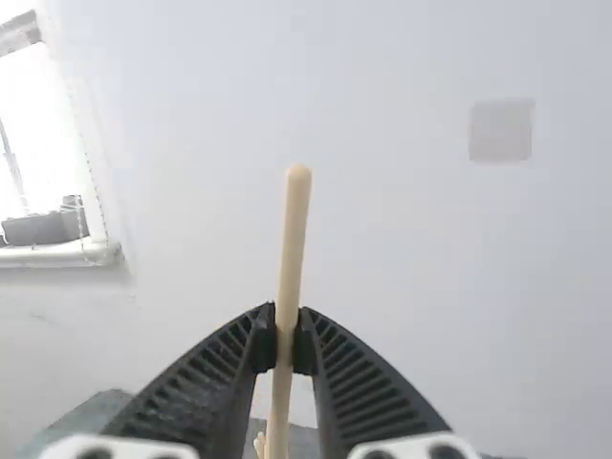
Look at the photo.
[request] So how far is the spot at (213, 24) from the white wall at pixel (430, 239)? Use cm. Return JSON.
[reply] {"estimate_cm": 35.5}
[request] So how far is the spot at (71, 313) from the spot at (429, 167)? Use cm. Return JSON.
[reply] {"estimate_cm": 67.6}
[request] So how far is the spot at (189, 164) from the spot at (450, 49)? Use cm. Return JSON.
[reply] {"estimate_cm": 35.0}
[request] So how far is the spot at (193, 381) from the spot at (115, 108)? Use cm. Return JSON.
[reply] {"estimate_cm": 59.8}
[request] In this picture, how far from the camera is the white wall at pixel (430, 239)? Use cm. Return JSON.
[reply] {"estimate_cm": 48.4}
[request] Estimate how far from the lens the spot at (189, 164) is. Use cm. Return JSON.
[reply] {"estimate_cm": 57.8}
